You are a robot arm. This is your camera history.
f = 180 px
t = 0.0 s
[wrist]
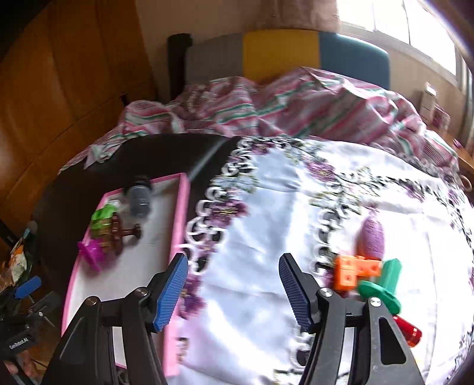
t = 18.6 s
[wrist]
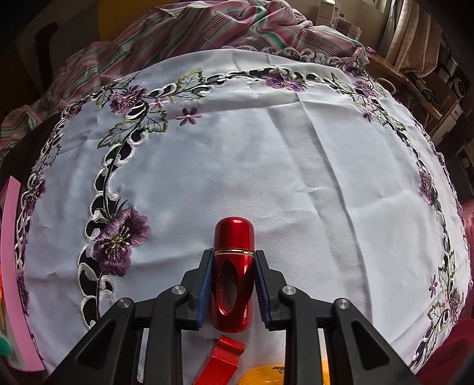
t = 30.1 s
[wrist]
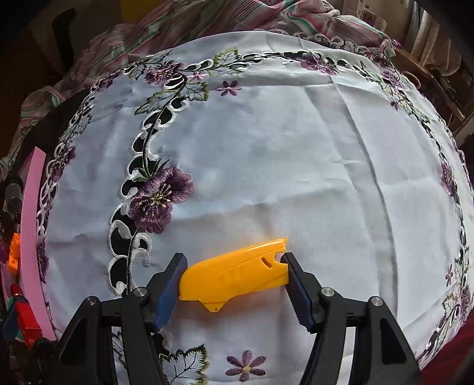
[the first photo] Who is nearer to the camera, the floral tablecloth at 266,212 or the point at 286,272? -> the point at 286,272
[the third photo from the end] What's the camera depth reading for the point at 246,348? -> ~0.150 m
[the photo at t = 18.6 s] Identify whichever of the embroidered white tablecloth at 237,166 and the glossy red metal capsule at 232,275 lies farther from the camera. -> the embroidered white tablecloth
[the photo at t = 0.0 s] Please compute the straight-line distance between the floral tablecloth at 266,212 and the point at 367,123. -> ~0.415 m
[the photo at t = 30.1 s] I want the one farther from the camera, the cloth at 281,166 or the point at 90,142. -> the point at 90,142
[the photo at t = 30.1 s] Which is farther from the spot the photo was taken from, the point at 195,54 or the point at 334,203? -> the point at 195,54
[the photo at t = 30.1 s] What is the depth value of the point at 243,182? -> ~0.142 m
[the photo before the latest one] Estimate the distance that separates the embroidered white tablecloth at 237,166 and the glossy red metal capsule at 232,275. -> ~0.094 m
